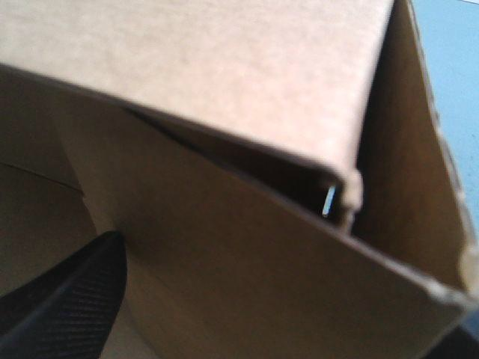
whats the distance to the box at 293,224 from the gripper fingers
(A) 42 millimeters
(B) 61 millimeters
(B)
